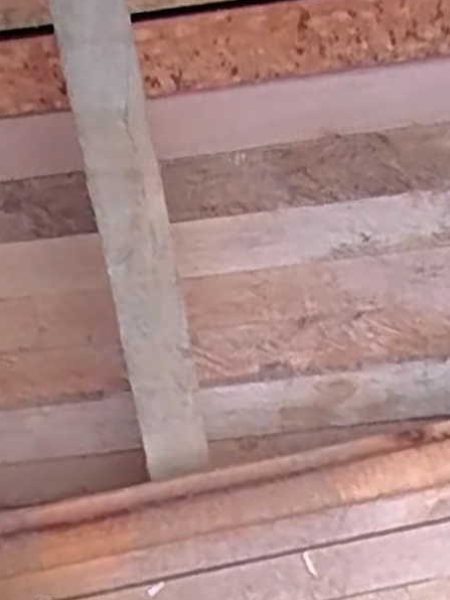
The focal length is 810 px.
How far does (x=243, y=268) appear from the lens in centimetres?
69.0

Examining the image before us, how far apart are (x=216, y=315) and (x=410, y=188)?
198mm

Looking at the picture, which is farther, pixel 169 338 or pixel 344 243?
pixel 344 243

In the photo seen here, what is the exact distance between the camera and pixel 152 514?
22.57 inches

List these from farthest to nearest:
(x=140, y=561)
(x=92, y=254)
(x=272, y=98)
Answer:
1. (x=92, y=254)
2. (x=272, y=98)
3. (x=140, y=561)

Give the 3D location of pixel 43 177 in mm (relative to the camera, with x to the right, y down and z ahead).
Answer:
(-150, -101, 658)

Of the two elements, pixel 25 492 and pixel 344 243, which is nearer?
pixel 344 243

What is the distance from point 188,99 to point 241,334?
0.705ft

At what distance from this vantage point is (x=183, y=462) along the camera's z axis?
25.61 inches

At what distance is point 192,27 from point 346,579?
40.5 cm

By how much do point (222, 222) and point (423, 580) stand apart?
0.307 metres

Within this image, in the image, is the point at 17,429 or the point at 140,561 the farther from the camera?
the point at 17,429

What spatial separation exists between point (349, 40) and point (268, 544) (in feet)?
1.215

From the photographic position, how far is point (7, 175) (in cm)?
65.9

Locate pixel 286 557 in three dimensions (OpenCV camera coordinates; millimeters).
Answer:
(40, 167, 550)

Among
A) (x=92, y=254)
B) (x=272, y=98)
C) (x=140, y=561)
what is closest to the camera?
(x=140, y=561)

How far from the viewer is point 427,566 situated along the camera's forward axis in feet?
1.774

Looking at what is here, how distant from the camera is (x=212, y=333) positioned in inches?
28.24

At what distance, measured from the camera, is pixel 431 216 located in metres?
0.666

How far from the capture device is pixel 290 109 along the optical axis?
62.3 cm

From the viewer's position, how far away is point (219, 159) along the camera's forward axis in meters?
0.645

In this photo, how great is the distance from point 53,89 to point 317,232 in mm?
245

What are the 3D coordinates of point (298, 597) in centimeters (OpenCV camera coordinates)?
(4.7, 19.0, 54.2)
